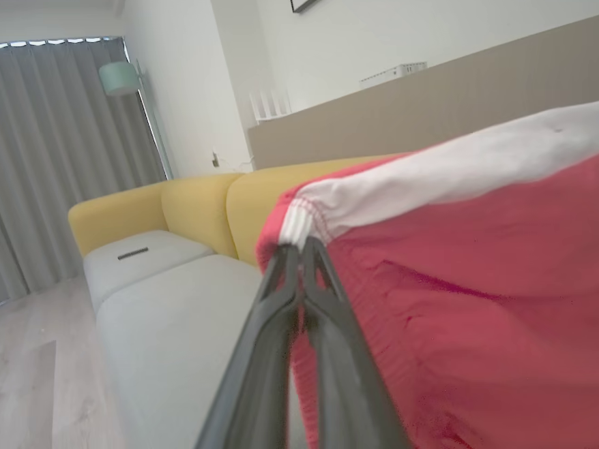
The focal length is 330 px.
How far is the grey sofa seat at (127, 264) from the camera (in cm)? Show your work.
True size ≈ 52.7 cm
Edges: (88, 284), (182, 237)
Size in pixels = √((182 − 88)² + (284 − 237)²) = 105 px
Depth = focal length × true size ÷ size in pixels = 330 × 52.7 ÷ 105 = 165.6 cm
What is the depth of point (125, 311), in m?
1.09
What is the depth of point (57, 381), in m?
1.40
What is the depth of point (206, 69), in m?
1.96
